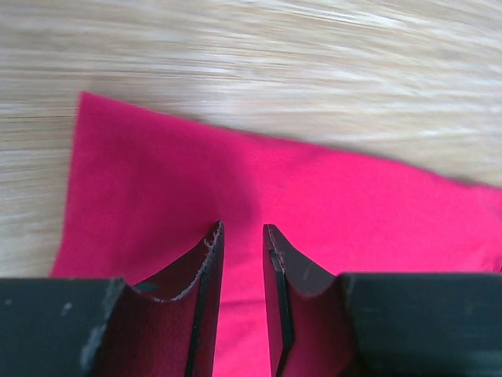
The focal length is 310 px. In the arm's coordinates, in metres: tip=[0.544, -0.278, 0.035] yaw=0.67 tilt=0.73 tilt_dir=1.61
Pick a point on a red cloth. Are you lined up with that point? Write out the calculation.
Red cloth: at (154, 177)
Where the gripper would land, going straight down: (231, 217)
Gap right in the image ≈ -0.037 m
Gap up in the image ≈ 0.027 m
Image right, in the arm's axes = (cos(yaw), sin(yaw)) = (cos(0.67), sin(0.67)) = (0.784, 0.621)
Image up, in the arm's axes = (-sin(yaw), cos(yaw)) = (-0.621, 0.784)
Move = gap right * image right + gap up * image up = -0.037 * (0.784, 0.621) + 0.027 * (-0.621, 0.784) = (-0.046, -0.002) m
Target = tip + move = (0.544, -0.278) + (-0.046, -0.002) = (0.498, -0.280) m
Length of the move = sqrt((-0.046)^2 + (-0.002)^2) = 0.046 m
Lined up (within 0.02 m)? 0.046 >= 0.02, so no
